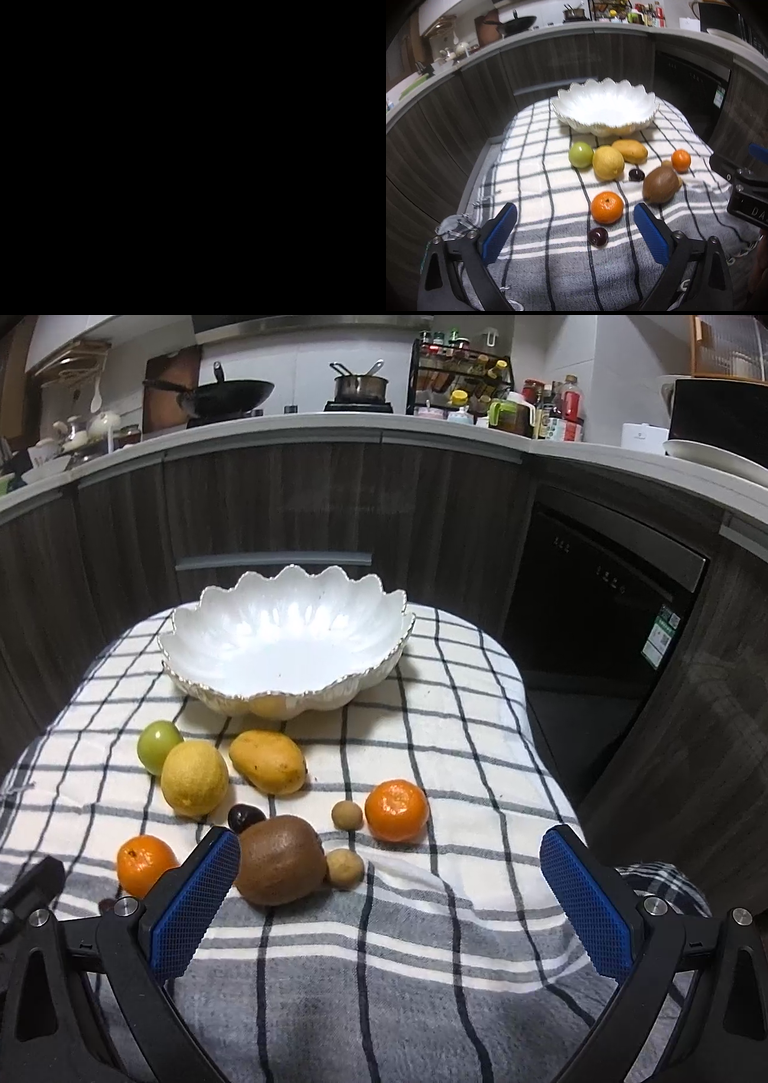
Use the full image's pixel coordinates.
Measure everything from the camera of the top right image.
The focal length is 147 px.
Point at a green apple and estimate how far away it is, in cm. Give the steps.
Position in the image: (581, 154)
Edges: (580, 168), (581, 141)
Apparent size = sqrt((581 - 580)^2 + (168 - 141)^2) = 27 px
True size ≈ 5.1 cm
Depth = focal length * true size / apparent size = 147 * 5.1 / 27 = 27.8 cm
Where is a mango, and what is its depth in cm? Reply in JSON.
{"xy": [630, 151], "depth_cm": 26.4}
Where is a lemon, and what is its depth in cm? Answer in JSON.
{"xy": [608, 163], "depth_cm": 22.9}
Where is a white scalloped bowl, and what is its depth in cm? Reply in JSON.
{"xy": [649, 105], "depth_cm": 34.8}
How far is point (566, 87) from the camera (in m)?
0.89
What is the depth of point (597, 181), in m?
0.26
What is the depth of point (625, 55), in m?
0.72
